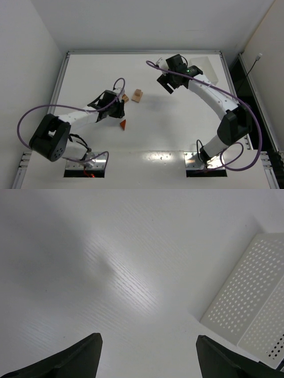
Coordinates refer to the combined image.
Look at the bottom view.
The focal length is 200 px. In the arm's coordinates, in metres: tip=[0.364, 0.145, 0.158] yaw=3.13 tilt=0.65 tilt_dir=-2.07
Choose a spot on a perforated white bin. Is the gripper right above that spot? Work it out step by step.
Perforated white bin: pixel (258, 297)
Spot straight below the gripper: (110, 294)
Gap right in the image ≈ 0.212 m
Gap up in the image ≈ -0.006 m
Image right, in the arm's axes = (cos(yaw), sin(yaw)) = (cos(3.13), sin(3.13)) = (-1.000, 0.012)
Image up, in the arm's axes = (-sin(yaw), cos(yaw)) = (-0.012, -1.000)
Move = gap right × image right + gap up × image up = 0.212 × (-1.000, 0.012) + (-0.006) × (-0.012, -1.000) = (-0.212, 0.009) m
Goal = tip + move = (0.364, 0.145) + (-0.212, 0.009) = (0.152, 0.154) m
Length of the move = √((-0.212)² + 0.009²) = 0.212 m
Lined up (within 0.02 m)? 0.212 ≥ 0.02, so no
